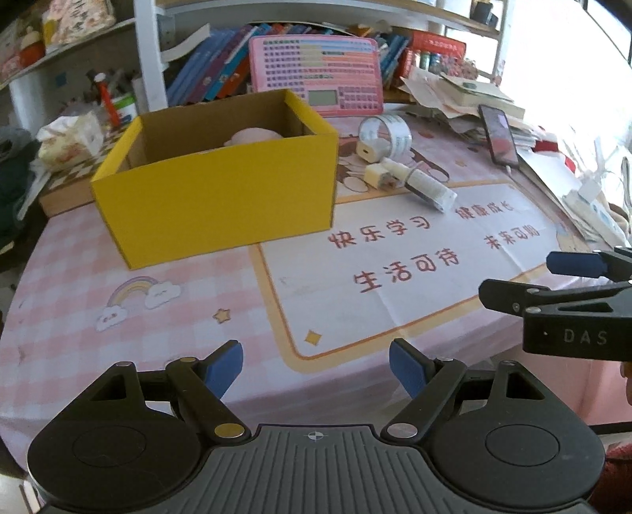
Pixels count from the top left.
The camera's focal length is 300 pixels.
Which has the larger distance to the camera, point (315, 26) or point (324, 163)? Format: JSON
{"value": "point (315, 26)"}

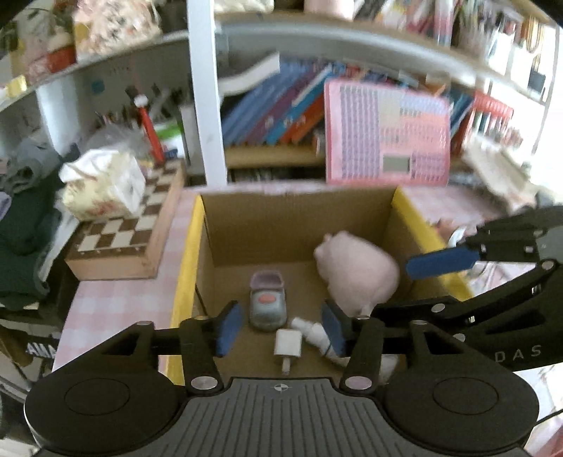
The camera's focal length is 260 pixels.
Which has the larger distance to the camera, point (402, 56) or point (328, 30)? Format: JSON
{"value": "point (402, 56)"}

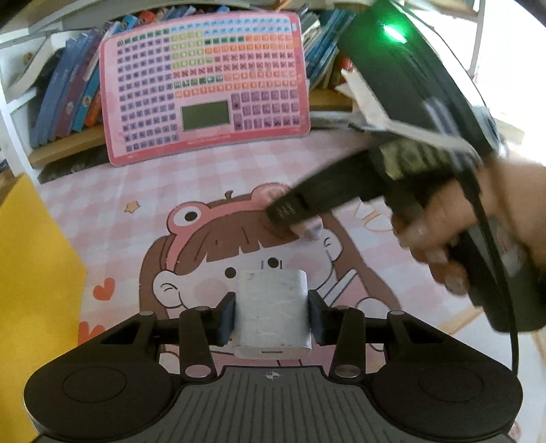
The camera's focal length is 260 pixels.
Which has the larger distance to the camera, point (205, 353) or point (301, 348)? Format: JSON
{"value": "point (301, 348)"}

